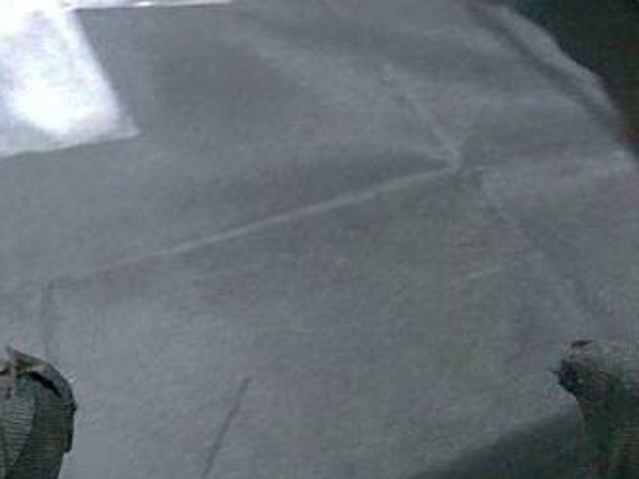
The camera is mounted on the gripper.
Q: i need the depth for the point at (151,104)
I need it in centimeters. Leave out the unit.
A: 24.3
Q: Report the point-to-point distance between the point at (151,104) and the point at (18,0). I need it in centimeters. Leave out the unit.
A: 5.8
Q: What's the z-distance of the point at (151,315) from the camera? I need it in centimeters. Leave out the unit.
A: 19.7
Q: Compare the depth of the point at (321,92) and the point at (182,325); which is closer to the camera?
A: point at (182,325)
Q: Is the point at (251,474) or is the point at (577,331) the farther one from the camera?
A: point at (577,331)
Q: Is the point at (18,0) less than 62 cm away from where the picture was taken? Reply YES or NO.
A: YES
